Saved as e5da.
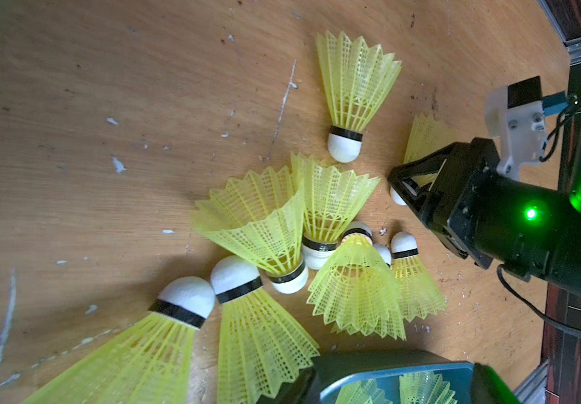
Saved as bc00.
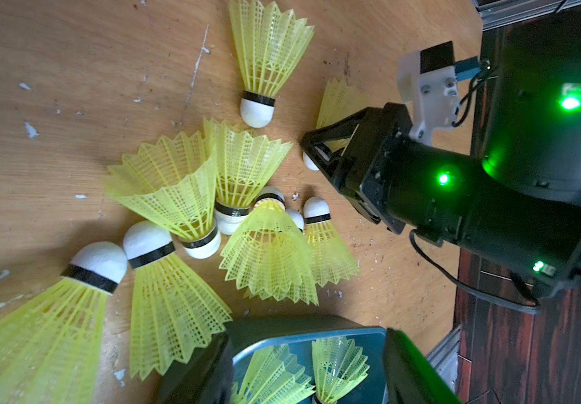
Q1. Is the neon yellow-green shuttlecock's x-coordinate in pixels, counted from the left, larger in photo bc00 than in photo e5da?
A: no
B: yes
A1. A

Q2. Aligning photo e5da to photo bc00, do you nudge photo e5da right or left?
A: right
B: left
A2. B

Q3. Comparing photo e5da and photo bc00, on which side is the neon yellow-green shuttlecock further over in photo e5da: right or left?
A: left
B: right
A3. B

